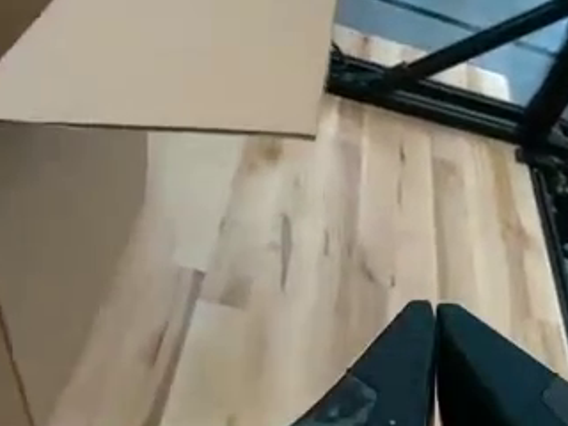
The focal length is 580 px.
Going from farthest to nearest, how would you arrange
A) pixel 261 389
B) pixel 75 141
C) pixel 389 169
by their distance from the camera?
pixel 389 169
pixel 261 389
pixel 75 141

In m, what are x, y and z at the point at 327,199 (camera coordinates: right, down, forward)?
(0.049, -0.014, 0.626)

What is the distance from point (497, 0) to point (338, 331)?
3.199m

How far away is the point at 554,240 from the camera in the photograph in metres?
0.653

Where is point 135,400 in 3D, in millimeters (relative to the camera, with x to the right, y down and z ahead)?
(-106, 138, 442)

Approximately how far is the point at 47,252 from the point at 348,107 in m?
0.485

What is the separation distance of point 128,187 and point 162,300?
9.8 cm

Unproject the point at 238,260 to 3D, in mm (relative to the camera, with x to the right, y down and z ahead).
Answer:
(-39, 44, 547)

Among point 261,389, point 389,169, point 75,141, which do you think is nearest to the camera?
point 75,141

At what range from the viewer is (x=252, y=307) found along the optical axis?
20.25 inches

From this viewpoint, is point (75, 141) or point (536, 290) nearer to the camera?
point (75, 141)

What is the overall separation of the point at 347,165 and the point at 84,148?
1.183ft

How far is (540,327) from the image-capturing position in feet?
1.823

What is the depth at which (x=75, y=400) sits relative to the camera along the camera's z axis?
1.430ft

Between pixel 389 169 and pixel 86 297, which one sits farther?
pixel 389 169

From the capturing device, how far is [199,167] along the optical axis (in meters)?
0.620

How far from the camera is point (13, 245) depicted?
0.296 metres

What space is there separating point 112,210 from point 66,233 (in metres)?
0.095

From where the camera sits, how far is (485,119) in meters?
0.774

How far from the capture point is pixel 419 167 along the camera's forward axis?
27.37 inches

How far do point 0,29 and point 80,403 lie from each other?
0.270 m

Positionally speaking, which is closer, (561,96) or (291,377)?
(291,377)

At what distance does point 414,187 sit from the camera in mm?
669
